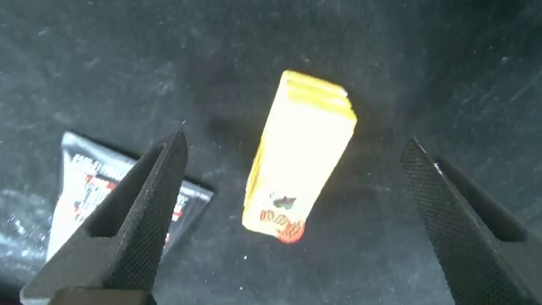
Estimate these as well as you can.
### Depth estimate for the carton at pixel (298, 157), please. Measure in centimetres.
10.7 centimetres

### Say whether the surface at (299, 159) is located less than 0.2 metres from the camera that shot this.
Yes

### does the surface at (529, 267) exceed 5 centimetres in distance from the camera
Yes

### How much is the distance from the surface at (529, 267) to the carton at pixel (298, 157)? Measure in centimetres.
6.9 centimetres

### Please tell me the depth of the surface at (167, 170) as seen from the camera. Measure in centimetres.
10.2 centimetres

